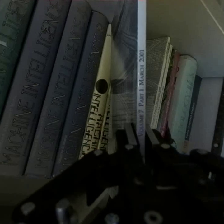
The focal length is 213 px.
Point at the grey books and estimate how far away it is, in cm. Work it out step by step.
Pixel: (33, 93)
Edge pixels: (13, 81), (45, 91)
Span in the image = √((45 - 13)² + (91 - 81)²) = 34 px
Actual span ≈ 4.1 cm
Depth = focal length · actual span / span in the image = 213 · 4.1 / 34 = 25.7 cm
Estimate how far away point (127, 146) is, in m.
0.125
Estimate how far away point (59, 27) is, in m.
0.276
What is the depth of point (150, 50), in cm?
34.5
